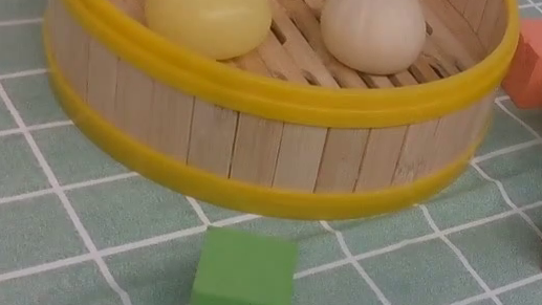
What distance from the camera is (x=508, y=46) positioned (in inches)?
16.66

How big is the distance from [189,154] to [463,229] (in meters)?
0.127

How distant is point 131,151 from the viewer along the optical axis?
1.339 feet

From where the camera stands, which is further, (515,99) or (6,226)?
(515,99)

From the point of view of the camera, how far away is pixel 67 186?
1.315 feet

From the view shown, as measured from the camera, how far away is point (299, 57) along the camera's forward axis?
45.5cm

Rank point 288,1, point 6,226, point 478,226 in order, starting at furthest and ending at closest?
point 288,1 → point 478,226 → point 6,226

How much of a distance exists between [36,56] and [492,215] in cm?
22.5

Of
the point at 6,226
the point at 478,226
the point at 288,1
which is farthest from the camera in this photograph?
the point at 288,1

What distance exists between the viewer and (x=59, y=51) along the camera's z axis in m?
0.426

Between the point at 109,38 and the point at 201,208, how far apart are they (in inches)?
3.03

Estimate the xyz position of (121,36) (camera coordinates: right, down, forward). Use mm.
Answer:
(-57, -44, 384)

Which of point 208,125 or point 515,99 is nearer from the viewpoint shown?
point 208,125

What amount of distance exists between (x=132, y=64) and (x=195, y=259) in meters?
0.080

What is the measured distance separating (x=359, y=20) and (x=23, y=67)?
0.155 metres

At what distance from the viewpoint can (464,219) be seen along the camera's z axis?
0.426 m

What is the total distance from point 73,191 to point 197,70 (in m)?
0.075

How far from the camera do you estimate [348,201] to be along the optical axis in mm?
407

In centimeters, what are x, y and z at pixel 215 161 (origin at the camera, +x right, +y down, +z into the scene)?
(-2.3, 0.4, 39.6)

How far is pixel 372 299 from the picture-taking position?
37.8 cm

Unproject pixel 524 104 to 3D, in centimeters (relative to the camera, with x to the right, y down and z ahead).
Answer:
(13.6, -2.7, 50.1)

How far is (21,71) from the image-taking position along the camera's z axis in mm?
455

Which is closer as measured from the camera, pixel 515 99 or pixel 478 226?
pixel 478 226
